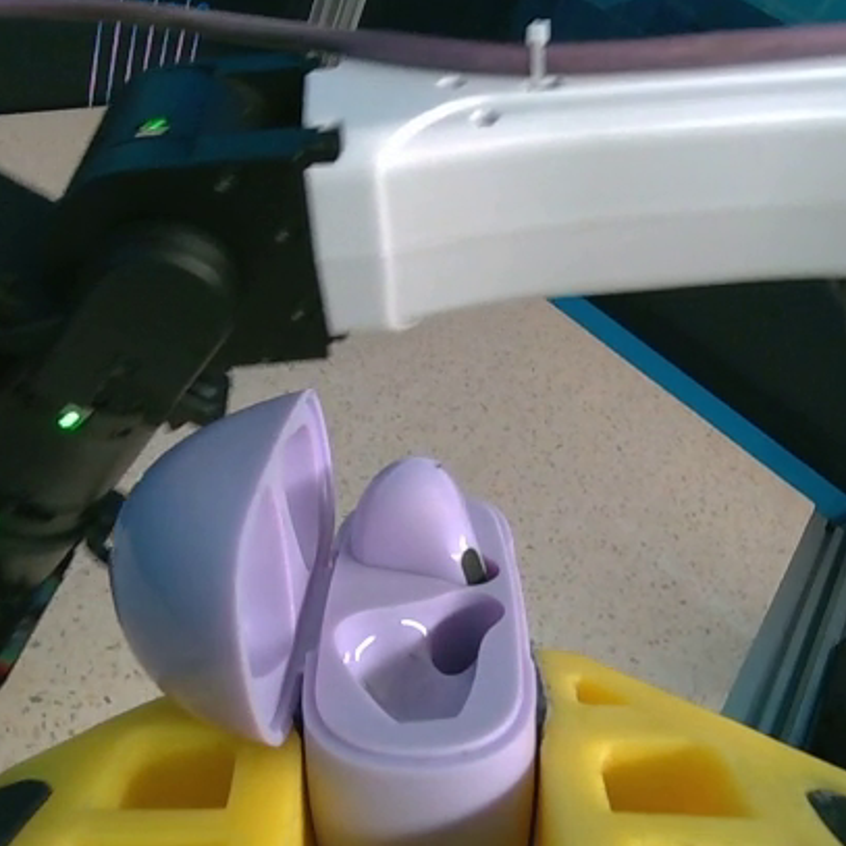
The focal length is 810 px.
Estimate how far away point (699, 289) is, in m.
0.773
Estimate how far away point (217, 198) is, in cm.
17.7
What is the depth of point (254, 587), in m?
0.064
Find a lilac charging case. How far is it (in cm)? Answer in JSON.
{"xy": [425, 734], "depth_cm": 6.3}
